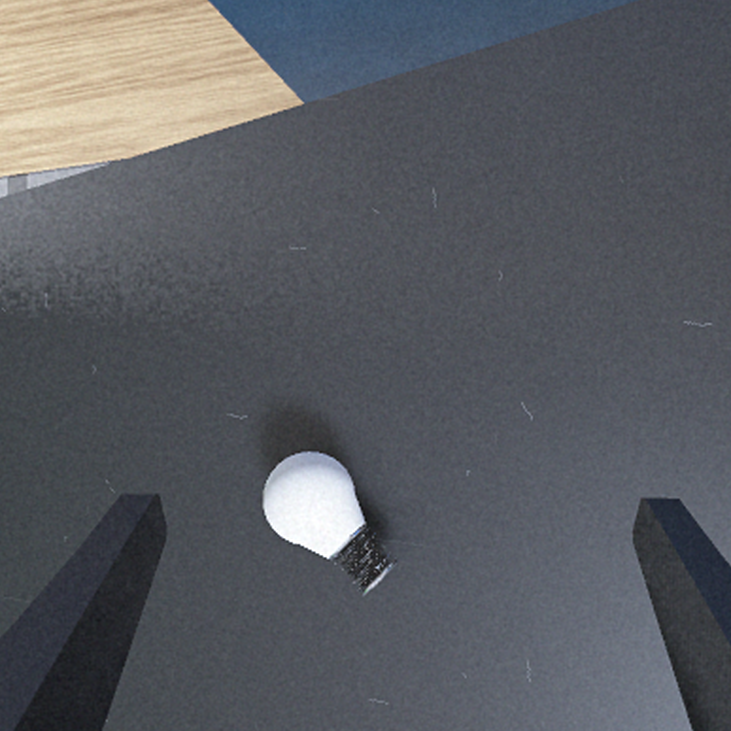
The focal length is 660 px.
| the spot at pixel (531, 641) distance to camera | 0.223 m. |
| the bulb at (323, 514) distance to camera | 0.216 m. |
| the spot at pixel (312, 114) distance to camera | 0.250 m. |
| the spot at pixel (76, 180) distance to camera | 0.280 m. |
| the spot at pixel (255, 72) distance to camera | 1.060 m. |
